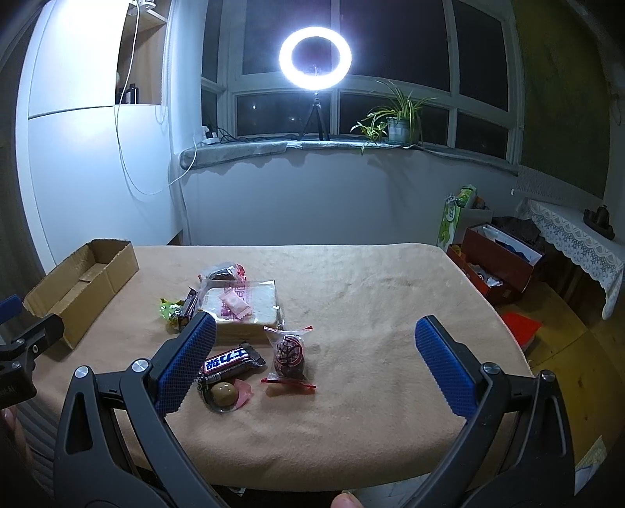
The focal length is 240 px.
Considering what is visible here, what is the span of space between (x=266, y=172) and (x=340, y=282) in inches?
23.10

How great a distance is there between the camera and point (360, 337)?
28.8 cm

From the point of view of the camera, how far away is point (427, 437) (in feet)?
0.516

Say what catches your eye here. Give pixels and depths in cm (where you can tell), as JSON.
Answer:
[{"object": "worktop", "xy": [371, 312], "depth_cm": 32.8}, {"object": "round brown candy", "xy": [224, 393], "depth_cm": 19.5}, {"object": "clear-bagged sandwich loaf", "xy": [246, 308]}, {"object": "bagged dark sweet", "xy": [290, 354], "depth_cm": 22.5}, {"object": "dark chocolate bar", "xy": [231, 362], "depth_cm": 22.7}]

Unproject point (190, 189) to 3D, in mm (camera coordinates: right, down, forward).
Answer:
(-481, -225, 844)

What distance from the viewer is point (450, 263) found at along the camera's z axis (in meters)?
0.432

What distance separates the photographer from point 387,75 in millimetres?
1273

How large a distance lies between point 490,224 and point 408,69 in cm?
122.3

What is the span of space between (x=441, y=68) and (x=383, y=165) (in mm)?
1266

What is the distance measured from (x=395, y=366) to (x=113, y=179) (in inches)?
29.86

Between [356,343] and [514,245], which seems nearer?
[356,343]

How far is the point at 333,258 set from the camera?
463 mm

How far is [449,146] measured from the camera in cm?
146.9

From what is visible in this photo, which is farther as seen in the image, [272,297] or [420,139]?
[420,139]

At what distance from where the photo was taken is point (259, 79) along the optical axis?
126.6 centimetres

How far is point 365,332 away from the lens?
0.962 ft

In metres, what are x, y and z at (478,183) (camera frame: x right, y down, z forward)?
(0.725, -0.276, 0.848)

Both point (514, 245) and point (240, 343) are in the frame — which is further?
point (514, 245)
